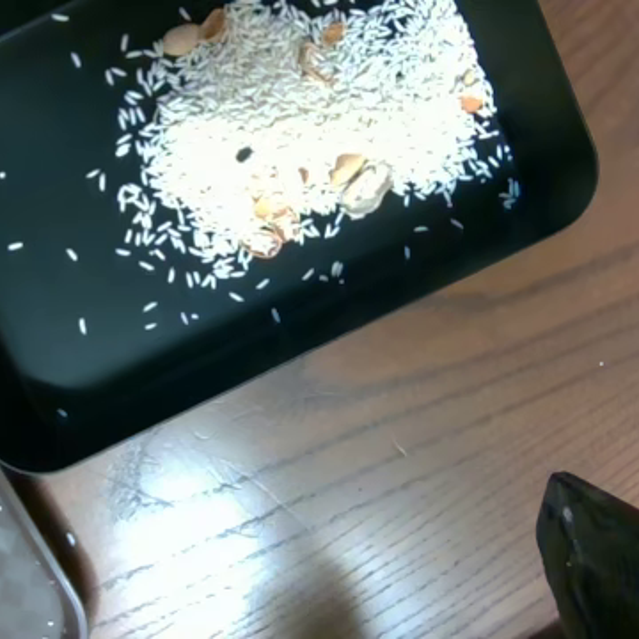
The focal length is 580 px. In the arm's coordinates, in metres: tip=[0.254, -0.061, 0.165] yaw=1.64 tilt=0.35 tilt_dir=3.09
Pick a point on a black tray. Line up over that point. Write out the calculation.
Black tray: pixel (0, 320)
Spot straight below the gripper: (227, 364)
Gap right in the picture: about -0.104 m
Gap up in the picture: about 0.018 m
Picture right, in the arm's axes = (cos(yaw), sin(yaw)) = (cos(1.64), sin(1.64)) = (-0.069, 0.998)
Picture up, in the arm's axes = (-sin(yaw), cos(yaw)) = (-0.998, -0.069)
Move = gap right * picture right + gap up * picture up = -0.104 * (-0.069, 0.998) + 0.018 * (-0.998, -0.069) = (-0.011, -0.105) m
Goal = tip + move = (0.254, -0.061) + (-0.011, -0.105) = (0.243, -0.166) m
Distance to move = sqrt((-0.011)^2 + (-0.105)^2) = 0.106 m
Lined up before moving (within 0.02 m)? 0.106 >= 0.02, so no
